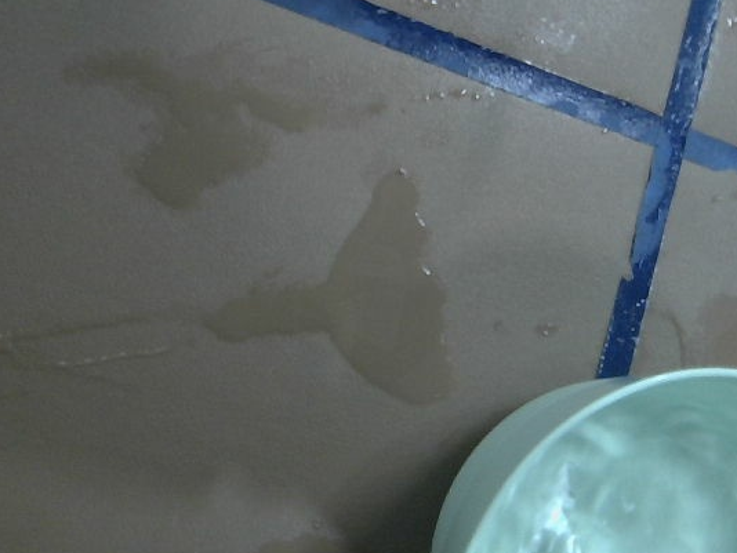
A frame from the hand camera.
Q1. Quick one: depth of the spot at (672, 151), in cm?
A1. 19.4 centimetres

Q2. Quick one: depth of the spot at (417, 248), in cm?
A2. 18.0 centimetres

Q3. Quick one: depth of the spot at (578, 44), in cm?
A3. 18.9 centimetres

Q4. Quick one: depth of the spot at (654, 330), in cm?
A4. 19.2 centimetres

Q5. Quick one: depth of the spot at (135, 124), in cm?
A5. 16.9 centimetres

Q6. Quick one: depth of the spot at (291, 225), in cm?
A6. 17.5 centimetres

